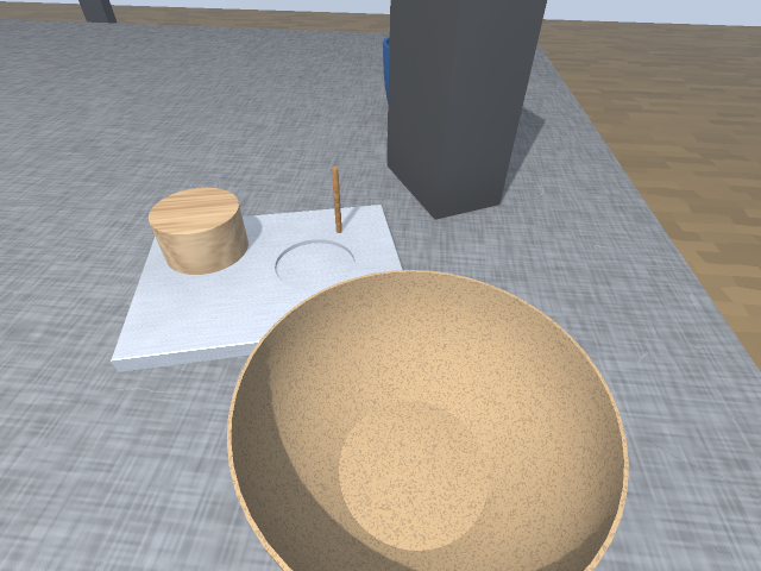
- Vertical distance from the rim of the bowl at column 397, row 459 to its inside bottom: 55 millimeters
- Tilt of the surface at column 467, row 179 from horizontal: 90°
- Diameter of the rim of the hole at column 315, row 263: 50 millimeters
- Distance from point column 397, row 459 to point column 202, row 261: 160 millimeters
